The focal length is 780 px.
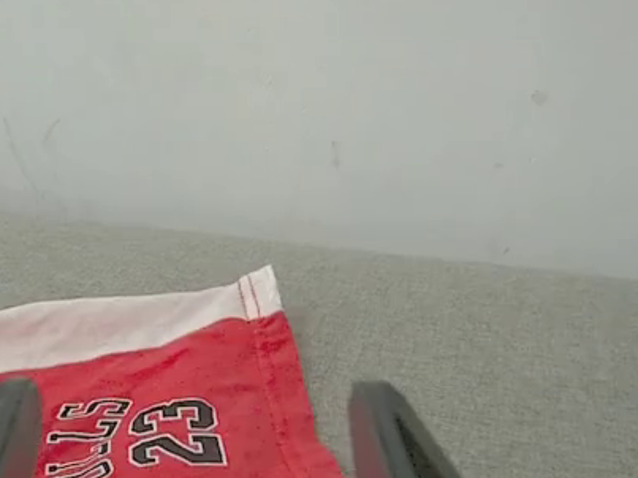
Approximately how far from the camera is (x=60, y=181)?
2.024ft

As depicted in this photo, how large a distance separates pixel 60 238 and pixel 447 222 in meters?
0.26

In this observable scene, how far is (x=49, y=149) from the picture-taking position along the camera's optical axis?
0.60 metres

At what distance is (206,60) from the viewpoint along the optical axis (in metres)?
0.53

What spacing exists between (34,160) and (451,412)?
0.43 m

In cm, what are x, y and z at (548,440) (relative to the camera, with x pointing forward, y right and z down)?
(29.8, 8.3, 7.4)

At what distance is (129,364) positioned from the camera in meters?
0.31

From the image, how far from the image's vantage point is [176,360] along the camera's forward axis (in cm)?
31.3

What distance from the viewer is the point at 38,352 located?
1.047 feet

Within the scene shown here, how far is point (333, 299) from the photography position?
15.08 inches

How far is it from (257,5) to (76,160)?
19.8 centimetres

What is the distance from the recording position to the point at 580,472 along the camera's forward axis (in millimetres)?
285

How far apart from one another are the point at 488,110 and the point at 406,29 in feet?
0.23

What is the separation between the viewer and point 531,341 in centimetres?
35.5

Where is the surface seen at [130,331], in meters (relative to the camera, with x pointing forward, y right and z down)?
(0.330, -0.081, 0.040)

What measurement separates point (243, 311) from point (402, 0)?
0.771ft

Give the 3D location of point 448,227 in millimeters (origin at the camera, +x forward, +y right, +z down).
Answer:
(560, 86, -7)
